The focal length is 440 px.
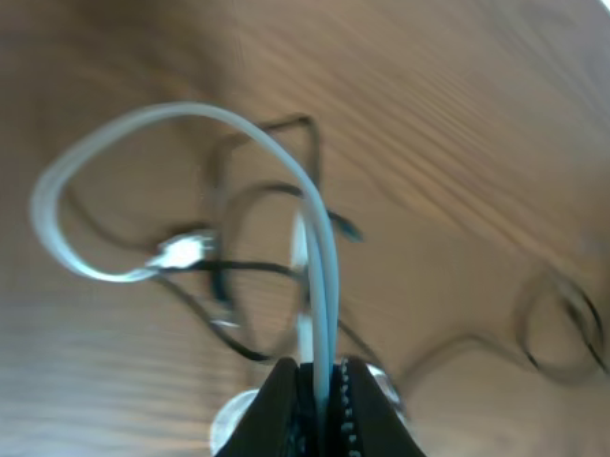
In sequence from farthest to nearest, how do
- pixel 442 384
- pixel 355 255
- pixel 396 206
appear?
1. pixel 442 384
2. pixel 396 206
3. pixel 355 255

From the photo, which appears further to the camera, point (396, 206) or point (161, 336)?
point (396, 206)

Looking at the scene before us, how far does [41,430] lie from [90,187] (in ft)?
0.390

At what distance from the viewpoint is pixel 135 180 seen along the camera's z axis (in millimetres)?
238

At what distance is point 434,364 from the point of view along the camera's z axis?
0.367m

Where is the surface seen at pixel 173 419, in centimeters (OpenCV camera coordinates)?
(-7.3, 10.6, 24.9)

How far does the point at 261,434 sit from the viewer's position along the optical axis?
0.063 meters

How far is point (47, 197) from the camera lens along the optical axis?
21.6 centimetres

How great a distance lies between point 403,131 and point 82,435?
0.943 feet

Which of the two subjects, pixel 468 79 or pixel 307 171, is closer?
pixel 307 171

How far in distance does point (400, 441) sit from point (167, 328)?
0.680 ft

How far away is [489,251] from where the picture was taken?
1.341 feet

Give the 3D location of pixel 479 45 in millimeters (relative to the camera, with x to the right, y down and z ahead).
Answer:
(161, -168, 400)

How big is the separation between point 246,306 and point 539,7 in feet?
1.446

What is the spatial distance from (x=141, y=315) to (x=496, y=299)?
0.322m

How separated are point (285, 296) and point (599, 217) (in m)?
0.457

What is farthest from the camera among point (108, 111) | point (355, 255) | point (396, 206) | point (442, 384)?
point (442, 384)

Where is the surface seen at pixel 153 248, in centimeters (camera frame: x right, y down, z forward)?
(-8.2, 1.1, 24.3)

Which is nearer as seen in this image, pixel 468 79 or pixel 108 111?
pixel 108 111

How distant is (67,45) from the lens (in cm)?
22.0

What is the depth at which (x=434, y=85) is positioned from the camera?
0.366 meters

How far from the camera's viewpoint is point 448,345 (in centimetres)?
37.7

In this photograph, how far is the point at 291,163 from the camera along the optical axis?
0.929 feet
